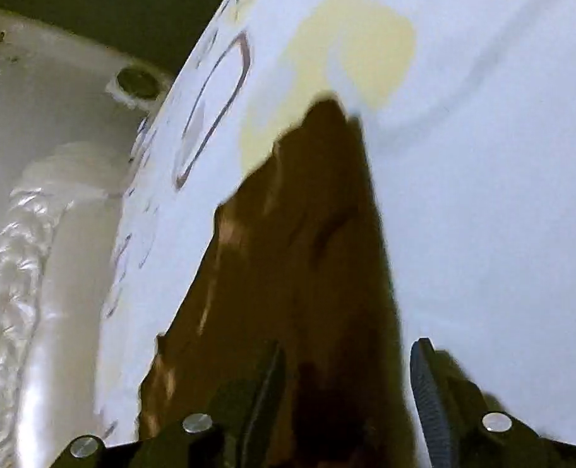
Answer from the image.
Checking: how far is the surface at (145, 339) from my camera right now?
The surface at (145, 339) sits about 52.4 cm away.
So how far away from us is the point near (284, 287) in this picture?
Maybe 19.0 cm.
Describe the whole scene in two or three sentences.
A dark brown, soft-looking item lies on a pale surface with yellow patches and a dark curved outline. Part of a dark gripper shows along the bottom edge. On the left is a shiny, puffy-looking pale surface, with a dark area above it.
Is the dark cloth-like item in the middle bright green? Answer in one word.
No
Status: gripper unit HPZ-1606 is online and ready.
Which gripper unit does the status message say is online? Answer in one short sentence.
The gripper unit online is HPZ-1606.
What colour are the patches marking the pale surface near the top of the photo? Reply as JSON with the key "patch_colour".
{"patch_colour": "yellow"}
